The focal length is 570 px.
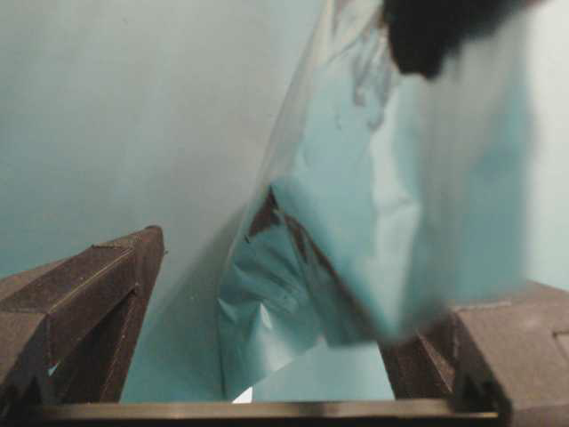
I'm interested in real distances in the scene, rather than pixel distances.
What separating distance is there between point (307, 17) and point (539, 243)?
131 millimetres

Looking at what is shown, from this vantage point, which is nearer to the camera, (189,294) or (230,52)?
(189,294)

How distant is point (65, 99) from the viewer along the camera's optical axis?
19.3cm

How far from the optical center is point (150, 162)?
0.609 ft

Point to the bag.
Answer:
(382, 205)

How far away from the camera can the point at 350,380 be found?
0.546ft

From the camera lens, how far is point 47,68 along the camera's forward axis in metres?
0.20

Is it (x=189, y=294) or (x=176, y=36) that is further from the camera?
(x=176, y=36)

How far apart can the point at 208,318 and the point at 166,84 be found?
8.9cm

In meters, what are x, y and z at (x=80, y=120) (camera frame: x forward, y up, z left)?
(0.189, 0.030, 0.065)

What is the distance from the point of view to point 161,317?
16.2 cm

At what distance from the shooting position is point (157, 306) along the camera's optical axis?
163 millimetres

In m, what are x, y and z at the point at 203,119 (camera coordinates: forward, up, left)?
(0.200, 0.032, 0.025)

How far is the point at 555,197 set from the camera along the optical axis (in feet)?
0.72

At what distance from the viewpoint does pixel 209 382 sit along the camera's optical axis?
0.16m

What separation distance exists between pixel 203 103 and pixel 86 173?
5.0 centimetres

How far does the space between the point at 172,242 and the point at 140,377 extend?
41 millimetres
